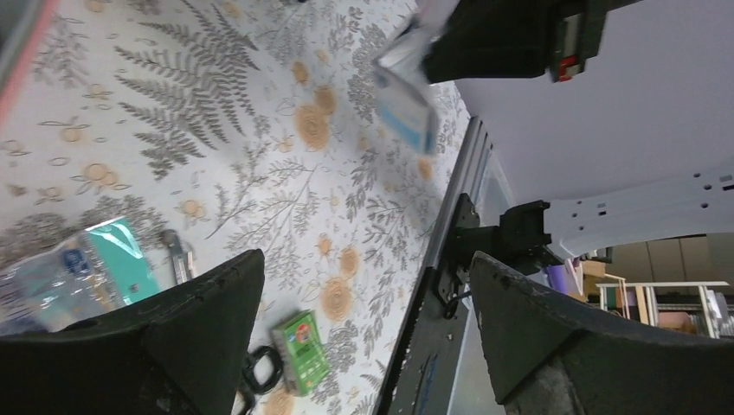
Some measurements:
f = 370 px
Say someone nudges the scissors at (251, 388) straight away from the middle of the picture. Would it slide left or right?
left
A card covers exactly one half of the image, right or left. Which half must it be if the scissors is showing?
right
